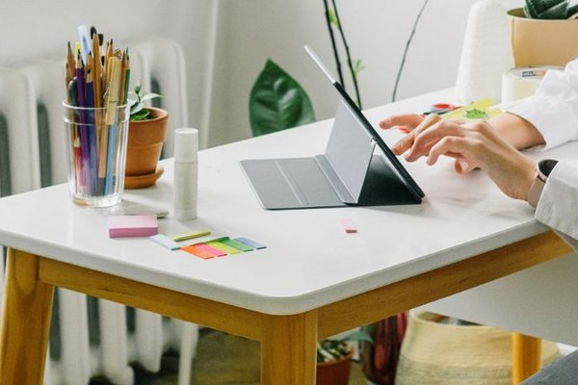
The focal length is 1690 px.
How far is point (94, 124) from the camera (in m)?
2.07
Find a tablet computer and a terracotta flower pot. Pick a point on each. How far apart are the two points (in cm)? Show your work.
Tablet computer: pixel (335, 167), depth ≈ 225.8 cm
Terracotta flower pot: pixel (145, 149), depth ≈ 216.3 cm
Gap across the image ≈ 24.7 cm
Depth gap = 225.8 - 216.3 = 9.5 cm
Distance = √(gap across the image² + depth gap²) = √(24.7² + 9.5²) = 26.5 cm
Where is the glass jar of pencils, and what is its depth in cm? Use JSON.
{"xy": [96, 153], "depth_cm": 208.6}
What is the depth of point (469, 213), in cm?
211.7
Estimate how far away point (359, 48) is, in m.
3.29
